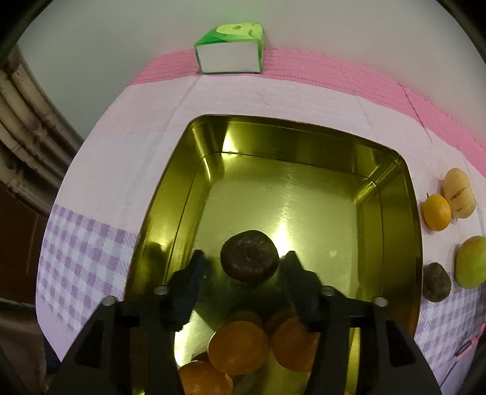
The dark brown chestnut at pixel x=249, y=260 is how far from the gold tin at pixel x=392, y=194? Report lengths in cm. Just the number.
13.0
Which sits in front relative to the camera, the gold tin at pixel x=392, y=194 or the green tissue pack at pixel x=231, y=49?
gold tin
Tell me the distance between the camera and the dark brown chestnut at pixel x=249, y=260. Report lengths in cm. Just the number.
10.7
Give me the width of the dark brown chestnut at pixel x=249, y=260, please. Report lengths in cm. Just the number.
3.5
